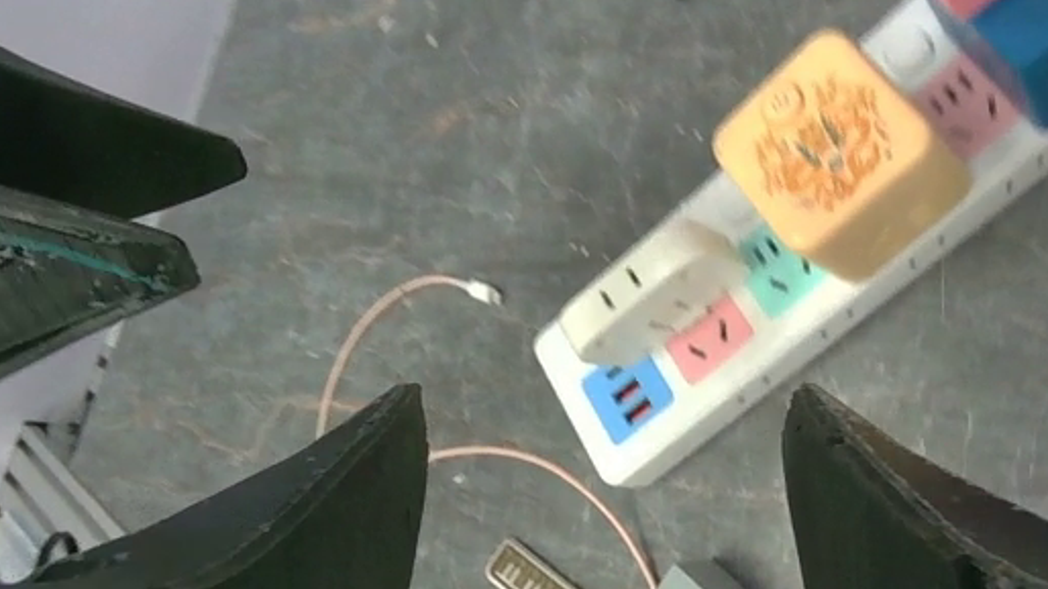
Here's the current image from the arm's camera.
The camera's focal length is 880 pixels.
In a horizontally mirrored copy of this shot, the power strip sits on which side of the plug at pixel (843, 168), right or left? Right
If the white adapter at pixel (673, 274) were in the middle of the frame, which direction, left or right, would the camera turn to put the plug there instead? Right
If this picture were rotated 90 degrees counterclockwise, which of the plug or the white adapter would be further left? The plug
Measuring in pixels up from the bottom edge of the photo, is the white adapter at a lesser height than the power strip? No
